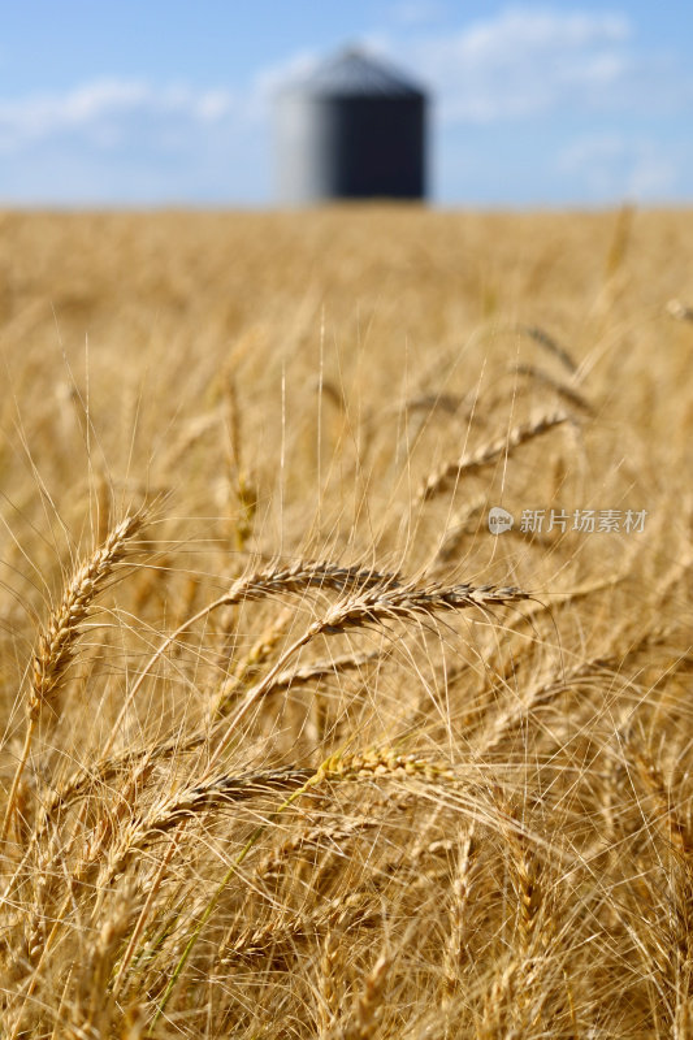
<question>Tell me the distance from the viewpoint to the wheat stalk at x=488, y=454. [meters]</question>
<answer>Depth: 0.806 m.</answer>
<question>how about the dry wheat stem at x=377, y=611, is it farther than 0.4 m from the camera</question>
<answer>yes</answer>
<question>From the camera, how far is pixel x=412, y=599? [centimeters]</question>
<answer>I'd say 60.8 cm.</answer>
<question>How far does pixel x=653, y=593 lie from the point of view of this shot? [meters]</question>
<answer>0.866 m, roughly.</answer>
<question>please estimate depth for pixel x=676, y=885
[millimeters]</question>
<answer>690 mm, roughly.</answer>
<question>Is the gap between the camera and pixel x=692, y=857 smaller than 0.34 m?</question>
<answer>no</answer>
